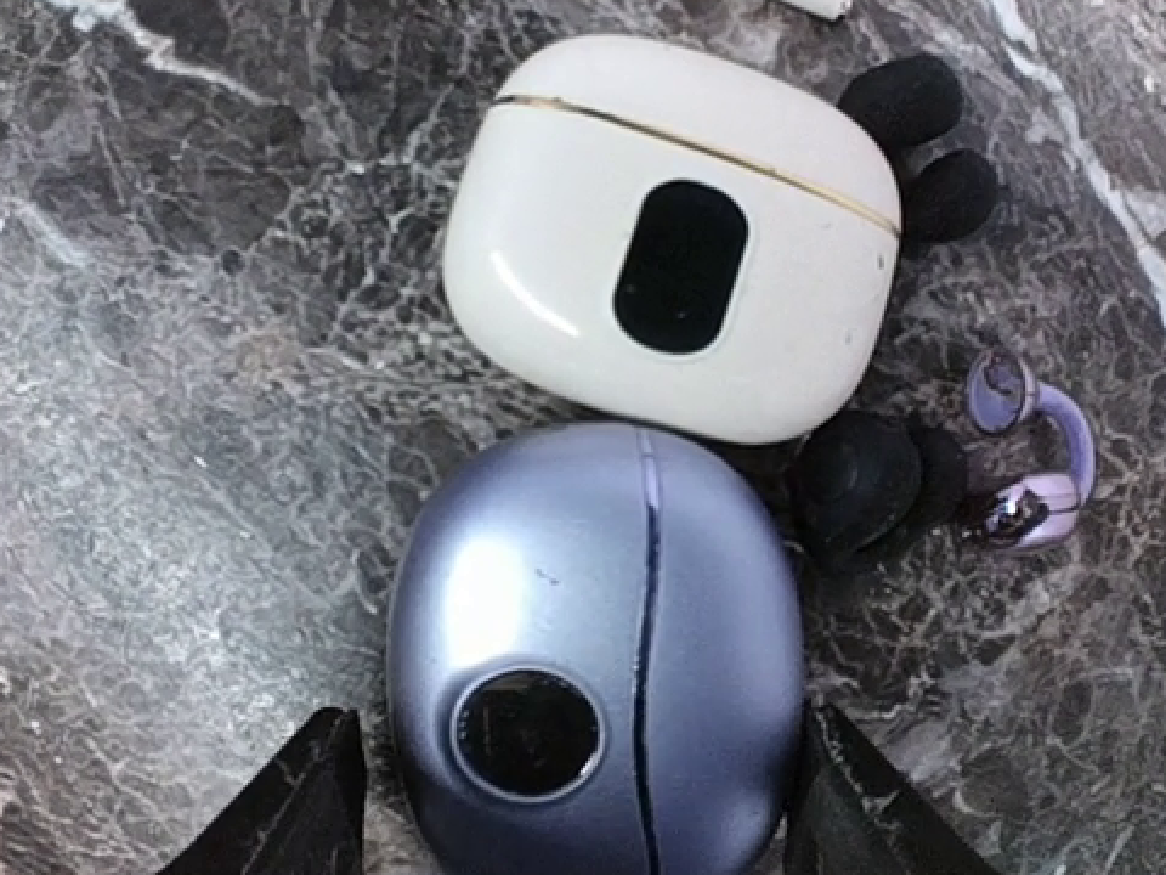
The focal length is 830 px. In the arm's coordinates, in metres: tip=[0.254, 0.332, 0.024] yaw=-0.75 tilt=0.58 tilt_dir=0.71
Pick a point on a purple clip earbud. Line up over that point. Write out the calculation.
Purple clip earbud: at (1028, 516)
Going straight down, the gripper lands at: (575, 753)
Offset right in the picture ≈ 0.058 m
Offset up in the picture ≈ 0.027 m
Picture right, in the arm's axes = (cos(yaw), sin(yaw)) = (cos(-0.75), sin(-0.75)) = (0.732, -0.682)
Picture up, in the arm's axes = (-sin(yaw), cos(yaw)) = (0.682, 0.732)
Move = offset right × picture right + offset up × picture up = 0.058 × (0.732, -0.682) + 0.027 × (0.682, 0.732) = (0.061, -0.020) m
New position = tip + move = (0.254, 0.332) + (0.061, -0.020) = (0.315, 0.312) m
Distance to move = √(0.061² + (-0.020)²) = 0.064 m
Lined up already (within 0.02 m)? 0.064 ≥ 0.02, so no
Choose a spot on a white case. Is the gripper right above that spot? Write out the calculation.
White case: at (603, 120)
Going straight down, the gripper lands at: (575, 753)
Offset right in the picture ≈ 0.001 m
Offset up in the picture ≈ 0.074 m
Picture right, in the arm's axes = (cos(yaw), sin(yaw)) = (cos(-0.75), sin(-0.75)) = (0.732, -0.682)
Picture up, in the arm's axes = (-sin(yaw), cos(yaw)) = (0.682, 0.732)
Move = offset right × picture right + offset up × picture up = 0.001 × (0.732, -0.682) + 0.074 × (0.682, 0.732) = (0.051, 0.053) m
New position = tip + move = (0.254, 0.332) + (0.051, 0.053) = (0.305, 0.385) m
Distance to move = √(0.051² + 0.053²) = 0.074 m
Lined up (within 0.02 m)? 0.074 ≥ 0.02, so no
